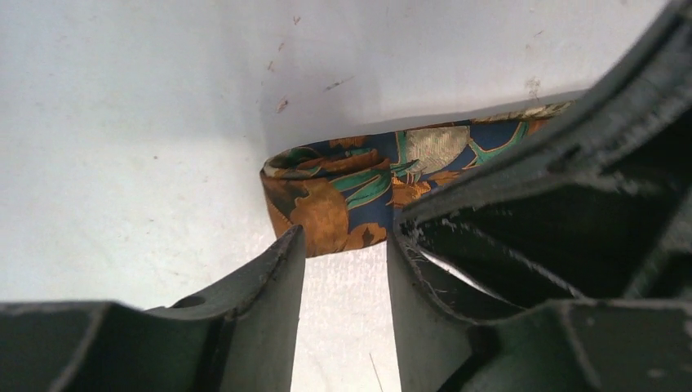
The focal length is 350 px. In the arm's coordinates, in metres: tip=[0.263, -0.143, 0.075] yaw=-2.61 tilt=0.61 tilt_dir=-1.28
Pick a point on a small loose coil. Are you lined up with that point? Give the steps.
Small loose coil: at (334, 196)
Going straight down, the gripper lands at: (335, 220)
Error right in the image: about 0.000 m
Error up in the image: about 0.012 m
Image right, in the arm's axes = (cos(yaw), sin(yaw)) = (cos(-2.61), sin(-2.61)) = (-0.862, -0.507)
Image up, in the arm's axes = (-sin(yaw), cos(yaw)) = (0.507, -0.862)
Move = error right * image right + error up * image up = 0.000 * (-0.862, -0.507) + 0.012 * (0.507, -0.862) = (0.006, -0.010) m
Target = tip + move = (0.263, -0.143) + (0.006, -0.010) = (0.269, -0.153) m
Distance to move = sqrt(0.006^2 + (-0.010)^2) = 0.012 m
Lined up (within 0.02 m)? 0.012 < 0.02, so yes
